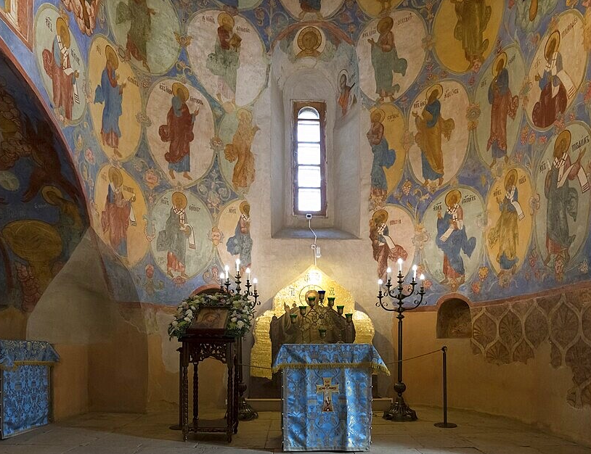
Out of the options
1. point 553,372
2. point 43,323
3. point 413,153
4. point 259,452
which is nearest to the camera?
point 259,452

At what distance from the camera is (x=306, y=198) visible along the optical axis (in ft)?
44.8

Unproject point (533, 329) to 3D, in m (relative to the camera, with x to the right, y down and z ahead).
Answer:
(3.68, 1.59, 9.04)

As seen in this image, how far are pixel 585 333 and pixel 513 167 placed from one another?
11.1ft

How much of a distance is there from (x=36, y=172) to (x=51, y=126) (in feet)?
3.50

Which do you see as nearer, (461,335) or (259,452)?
(259,452)

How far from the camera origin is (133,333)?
10564mm

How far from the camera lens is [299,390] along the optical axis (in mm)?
7058

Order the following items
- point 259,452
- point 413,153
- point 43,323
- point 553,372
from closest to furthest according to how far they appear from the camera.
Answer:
point 259,452 < point 553,372 < point 43,323 < point 413,153

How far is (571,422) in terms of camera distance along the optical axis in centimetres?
783

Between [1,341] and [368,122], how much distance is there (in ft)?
27.7

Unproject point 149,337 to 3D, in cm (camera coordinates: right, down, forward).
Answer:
(-271, 205, 1066)

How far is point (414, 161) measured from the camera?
12.4 metres

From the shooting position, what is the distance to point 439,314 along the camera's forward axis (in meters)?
11.6

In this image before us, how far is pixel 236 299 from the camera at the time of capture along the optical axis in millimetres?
8306

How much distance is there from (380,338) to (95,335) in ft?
18.6

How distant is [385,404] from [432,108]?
6.07 m

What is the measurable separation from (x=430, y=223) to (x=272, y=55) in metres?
5.13

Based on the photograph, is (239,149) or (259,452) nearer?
(259,452)

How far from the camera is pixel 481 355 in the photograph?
10528 mm

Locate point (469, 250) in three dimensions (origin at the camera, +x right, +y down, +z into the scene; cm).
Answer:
(335, 45, 1124)

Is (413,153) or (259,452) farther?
(413,153)

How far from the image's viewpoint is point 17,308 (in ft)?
32.2
